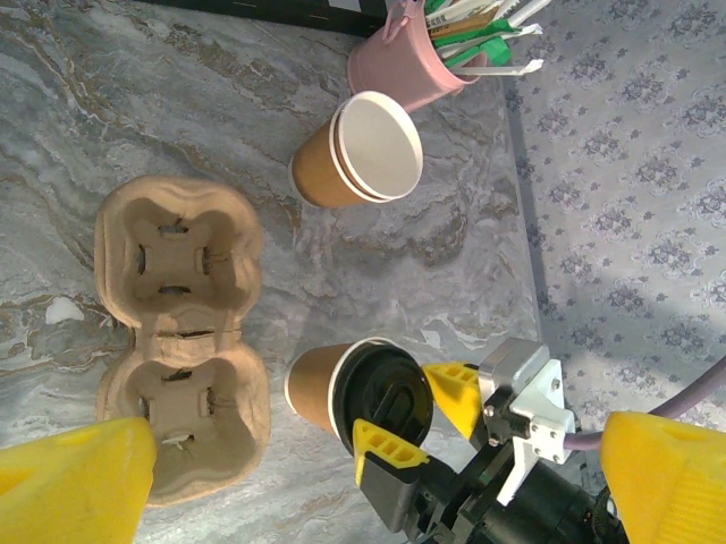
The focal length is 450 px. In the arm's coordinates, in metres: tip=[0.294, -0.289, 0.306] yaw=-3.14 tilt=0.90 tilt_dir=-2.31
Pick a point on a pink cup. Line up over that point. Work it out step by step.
Pink cup: pixel (397, 62)
Where the gripper would land: (125, 380)
Offset right in the image ≈ 0.205 m
Offset up in the image ≈ 0.291 m
Image right, in the arm's axes = (cos(yaw), sin(yaw)) = (cos(-3.14), sin(-3.14)) = (-1.000, -0.002)
Image up, in the arm's axes = (-sin(yaw), cos(yaw)) = (0.002, -1.000)
Move = offset right × image right + offset up × image up = 0.205 × (-1.000, -0.002) + 0.291 × (0.002, -1.000) = (-0.204, -0.291) m
Goal = tip + move = (0.294, -0.289) + (-0.204, -0.291) = (0.090, -0.580) m
Length of the move = √((-0.204)² + (-0.291)²) = 0.355 m
Already lined up (within 0.02 m)? 0.355 ≥ 0.02, so no
